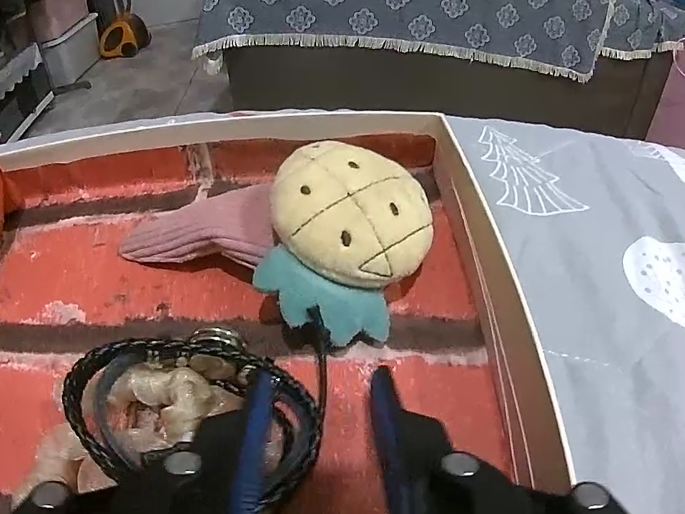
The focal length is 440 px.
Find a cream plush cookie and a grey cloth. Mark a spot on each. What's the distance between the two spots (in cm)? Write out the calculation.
Cream plush cookie: at (349, 212), depth ≈ 14.6 cm
Grey cloth: at (671, 280), depth ≈ 16.2 cm
Offset across the image ≈ 16.2 cm
Depth offset = 16.2 - 14.6 = 1.6 cm
Distance = √(offset across the image² + depth offset²) = √(16.2² + 1.6²) = 16.3 cm
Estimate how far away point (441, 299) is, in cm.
16.6
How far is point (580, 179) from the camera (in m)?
0.22
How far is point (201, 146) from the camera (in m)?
0.21
